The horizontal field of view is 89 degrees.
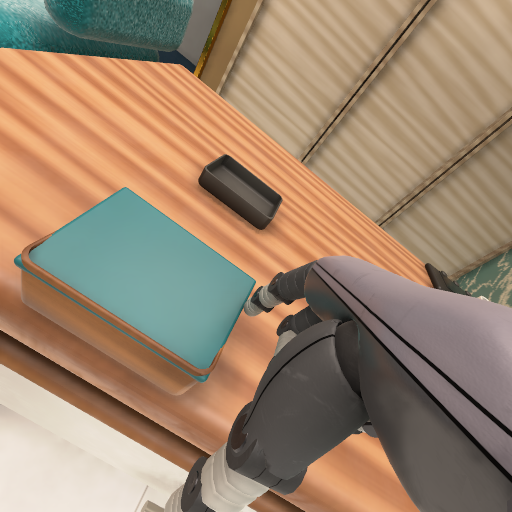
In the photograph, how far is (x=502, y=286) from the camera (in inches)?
42.32

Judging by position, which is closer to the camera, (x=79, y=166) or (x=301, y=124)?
(x=79, y=166)

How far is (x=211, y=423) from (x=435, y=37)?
1.263m

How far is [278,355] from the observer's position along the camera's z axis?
8.4 centimetres

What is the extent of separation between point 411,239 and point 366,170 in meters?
0.415

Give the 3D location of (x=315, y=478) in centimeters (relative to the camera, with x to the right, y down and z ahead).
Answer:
(4.8, 17.9, 20.9)

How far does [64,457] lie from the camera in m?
0.663

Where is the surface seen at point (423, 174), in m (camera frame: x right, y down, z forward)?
(0.707, -0.344, 1.098)

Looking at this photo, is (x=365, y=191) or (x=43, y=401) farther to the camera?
(x=365, y=191)

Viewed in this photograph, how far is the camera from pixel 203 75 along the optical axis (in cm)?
149.5

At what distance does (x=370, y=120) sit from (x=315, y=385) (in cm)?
121.9

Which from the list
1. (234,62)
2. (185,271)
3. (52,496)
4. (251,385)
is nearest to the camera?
(185,271)

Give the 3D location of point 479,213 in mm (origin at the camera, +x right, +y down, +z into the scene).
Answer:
(964, -183, 1121)

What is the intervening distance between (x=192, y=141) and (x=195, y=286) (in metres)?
0.342

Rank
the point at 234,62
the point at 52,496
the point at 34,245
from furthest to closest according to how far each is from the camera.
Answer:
the point at 234,62 → the point at 52,496 → the point at 34,245

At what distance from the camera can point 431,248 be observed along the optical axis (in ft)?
4.130

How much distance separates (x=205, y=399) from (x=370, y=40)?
121.3 centimetres

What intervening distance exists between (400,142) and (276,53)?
1.986 ft

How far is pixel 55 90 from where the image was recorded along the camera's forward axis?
32.6 cm

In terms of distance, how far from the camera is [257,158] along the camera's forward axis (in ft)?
1.843

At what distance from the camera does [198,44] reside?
1759mm

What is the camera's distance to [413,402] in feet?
0.155

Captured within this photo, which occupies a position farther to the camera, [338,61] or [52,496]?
[338,61]
